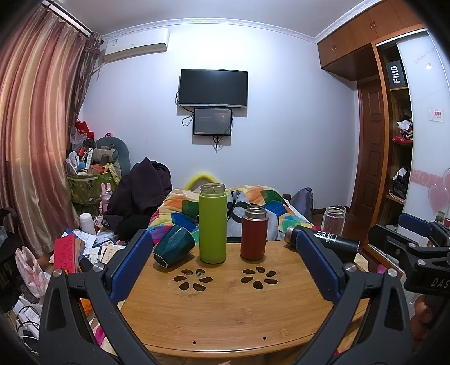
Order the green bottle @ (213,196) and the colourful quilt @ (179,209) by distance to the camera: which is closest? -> The green bottle
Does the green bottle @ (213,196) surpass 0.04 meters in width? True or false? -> True
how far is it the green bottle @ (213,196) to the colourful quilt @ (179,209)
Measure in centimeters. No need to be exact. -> Approx. 59 centimeters
